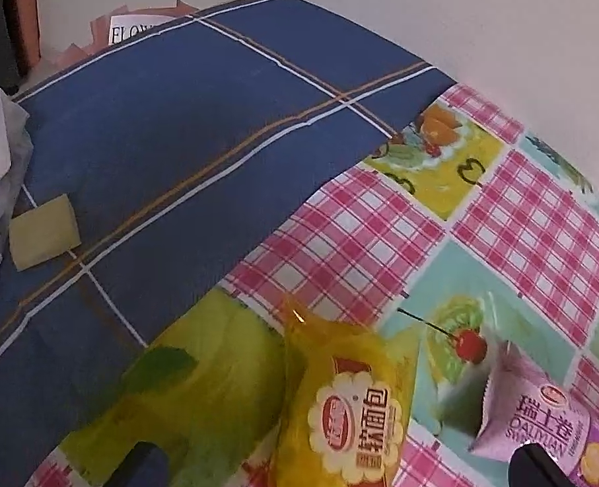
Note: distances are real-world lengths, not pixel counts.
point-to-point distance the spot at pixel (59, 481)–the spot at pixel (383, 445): 141 mm
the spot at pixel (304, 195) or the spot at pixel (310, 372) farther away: the spot at pixel (304, 195)
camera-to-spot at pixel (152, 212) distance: 219 mm
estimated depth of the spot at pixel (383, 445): 126 mm
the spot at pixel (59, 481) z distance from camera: 133 mm
